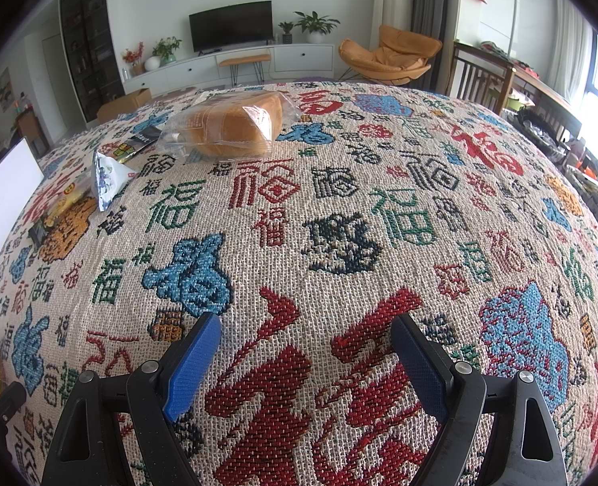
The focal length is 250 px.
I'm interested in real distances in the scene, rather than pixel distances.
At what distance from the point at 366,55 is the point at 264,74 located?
112.1 cm

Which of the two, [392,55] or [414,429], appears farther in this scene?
[392,55]

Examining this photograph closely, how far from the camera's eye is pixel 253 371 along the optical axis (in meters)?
0.104

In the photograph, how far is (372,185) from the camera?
188 millimetres

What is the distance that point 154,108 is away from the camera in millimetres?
372

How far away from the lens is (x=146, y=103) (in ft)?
6.731

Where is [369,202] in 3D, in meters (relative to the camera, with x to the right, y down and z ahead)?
(0.051, -0.029, 0.174)

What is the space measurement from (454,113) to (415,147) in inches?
8.91

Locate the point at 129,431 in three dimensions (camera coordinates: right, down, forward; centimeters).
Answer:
(-8.7, 9.4, 7.5)

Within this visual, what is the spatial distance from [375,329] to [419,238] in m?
0.073

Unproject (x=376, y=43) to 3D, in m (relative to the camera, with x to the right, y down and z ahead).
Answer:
(0.753, -1.989, 1.789)

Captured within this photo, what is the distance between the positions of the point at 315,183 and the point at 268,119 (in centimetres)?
7.4

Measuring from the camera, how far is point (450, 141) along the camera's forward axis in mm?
250

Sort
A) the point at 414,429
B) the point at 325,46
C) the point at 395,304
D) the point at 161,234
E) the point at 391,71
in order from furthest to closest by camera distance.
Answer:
the point at 325,46 > the point at 391,71 > the point at 161,234 > the point at 395,304 > the point at 414,429

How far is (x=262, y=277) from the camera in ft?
0.449

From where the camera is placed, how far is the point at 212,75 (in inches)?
82.61

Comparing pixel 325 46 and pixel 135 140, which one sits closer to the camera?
pixel 135 140

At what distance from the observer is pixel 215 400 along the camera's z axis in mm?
94

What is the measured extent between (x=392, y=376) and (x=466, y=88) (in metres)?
2.313

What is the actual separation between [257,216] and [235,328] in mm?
79

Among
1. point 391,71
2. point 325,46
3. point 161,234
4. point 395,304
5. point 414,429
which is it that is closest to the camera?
point 414,429

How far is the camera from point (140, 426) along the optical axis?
4.1 centimetres

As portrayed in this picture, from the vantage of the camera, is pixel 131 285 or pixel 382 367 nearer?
pixel 382 367
